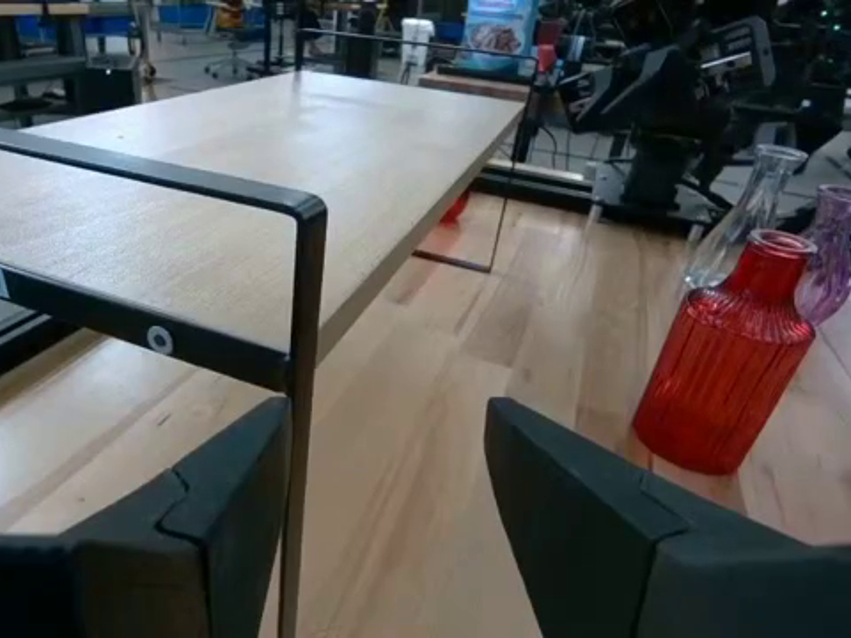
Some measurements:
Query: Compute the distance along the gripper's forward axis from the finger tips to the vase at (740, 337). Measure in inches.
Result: 6.4
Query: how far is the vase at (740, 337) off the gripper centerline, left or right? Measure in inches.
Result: right: 7.2
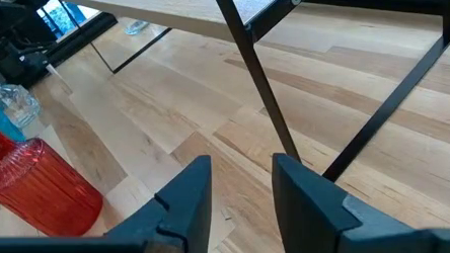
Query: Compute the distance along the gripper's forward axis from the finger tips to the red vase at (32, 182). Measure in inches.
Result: 5.3
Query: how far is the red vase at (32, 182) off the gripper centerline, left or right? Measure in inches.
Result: left: 6.2
